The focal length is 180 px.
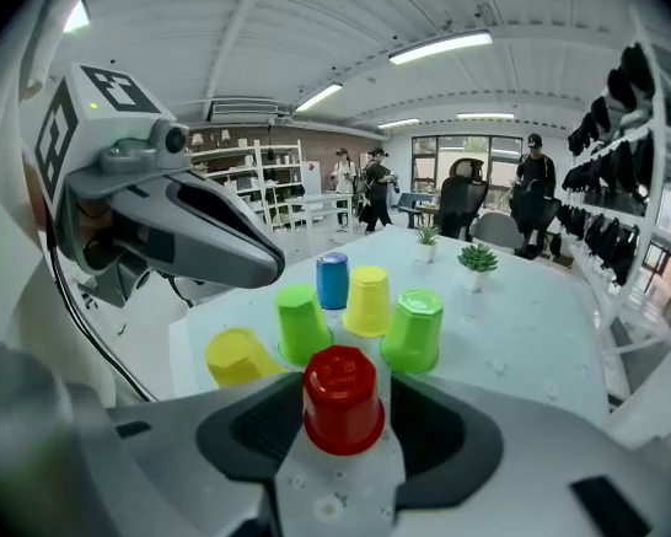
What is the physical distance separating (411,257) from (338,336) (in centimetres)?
31.5

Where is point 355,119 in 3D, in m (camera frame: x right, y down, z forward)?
(0.499, -4.050, 4.314)

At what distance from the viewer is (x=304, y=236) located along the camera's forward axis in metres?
3.626

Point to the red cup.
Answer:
(342,398)

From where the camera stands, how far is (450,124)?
397.6 cm

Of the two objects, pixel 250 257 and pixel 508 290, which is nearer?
pixel 250 257

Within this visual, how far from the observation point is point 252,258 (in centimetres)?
9.8

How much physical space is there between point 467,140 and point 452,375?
6.294 metres

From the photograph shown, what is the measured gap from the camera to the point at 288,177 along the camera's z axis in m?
4.243

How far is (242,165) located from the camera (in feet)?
11.642

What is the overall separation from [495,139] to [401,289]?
20.147ft

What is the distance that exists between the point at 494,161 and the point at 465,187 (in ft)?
15.894

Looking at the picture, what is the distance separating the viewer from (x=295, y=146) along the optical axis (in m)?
3.786

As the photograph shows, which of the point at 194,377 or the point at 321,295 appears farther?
the point at 321,295

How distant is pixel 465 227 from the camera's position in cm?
127.1

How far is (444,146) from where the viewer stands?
4372 mm

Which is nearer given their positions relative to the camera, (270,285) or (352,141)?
(270,285)

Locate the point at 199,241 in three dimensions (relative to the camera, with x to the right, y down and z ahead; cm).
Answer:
(-6.7, -1.4, 8.1)
